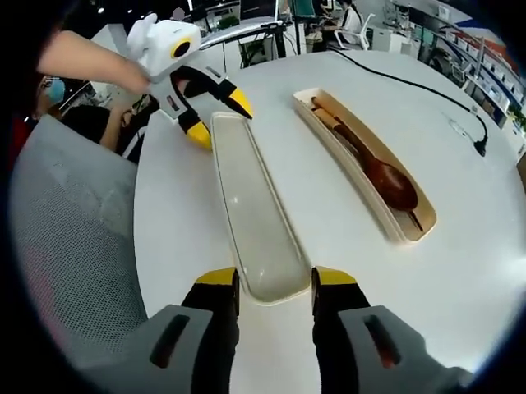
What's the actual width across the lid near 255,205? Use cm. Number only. 5
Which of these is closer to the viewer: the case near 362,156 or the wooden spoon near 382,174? wooden spoon
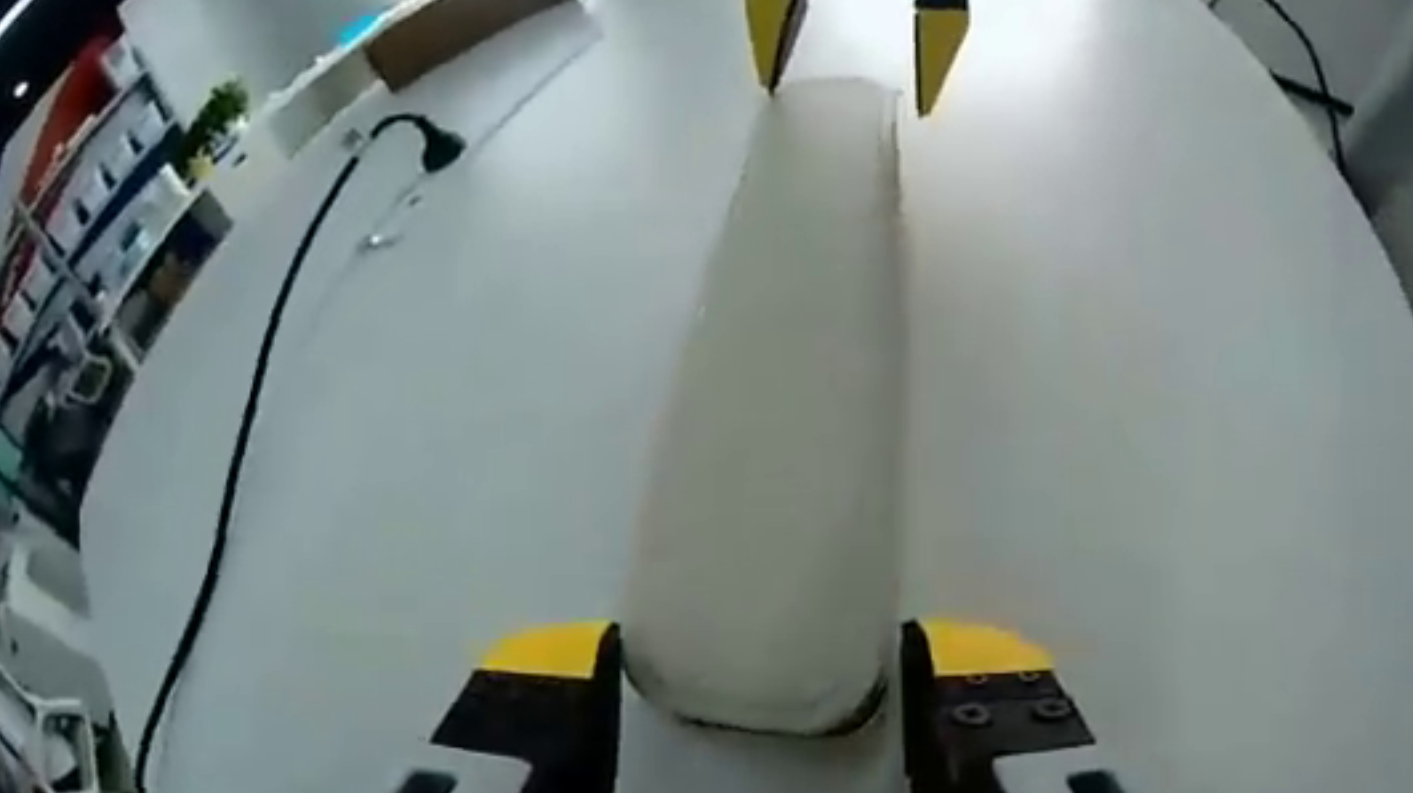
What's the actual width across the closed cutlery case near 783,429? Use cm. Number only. 6
